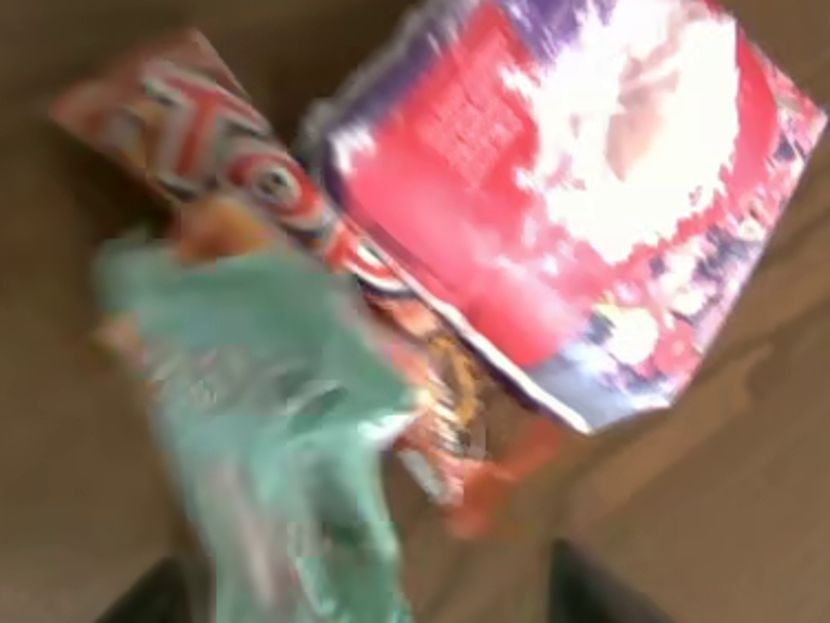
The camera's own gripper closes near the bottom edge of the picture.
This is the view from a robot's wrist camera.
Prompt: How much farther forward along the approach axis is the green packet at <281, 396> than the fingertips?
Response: roughly 0.082 m

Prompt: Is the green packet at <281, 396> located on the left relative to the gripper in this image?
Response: yes

